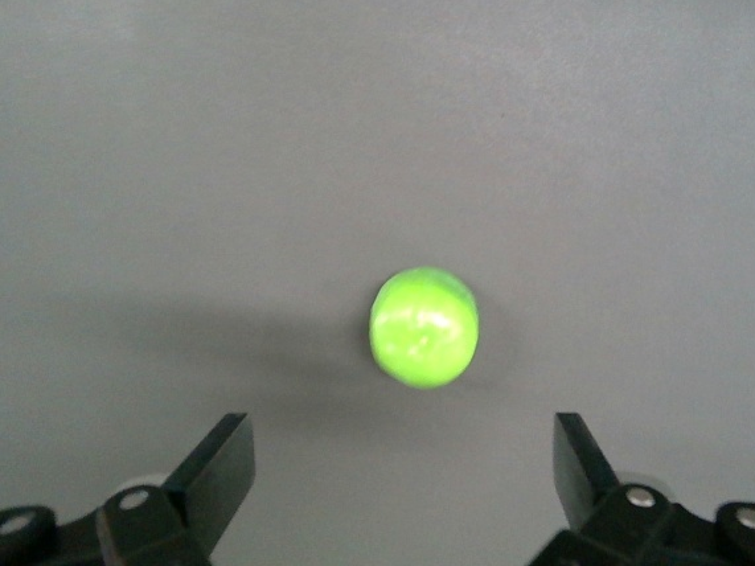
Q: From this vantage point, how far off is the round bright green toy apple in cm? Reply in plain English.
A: Roughly 31.5 centimetres.
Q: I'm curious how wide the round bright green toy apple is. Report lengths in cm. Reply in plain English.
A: I'd put it at 6.8 centimetres.
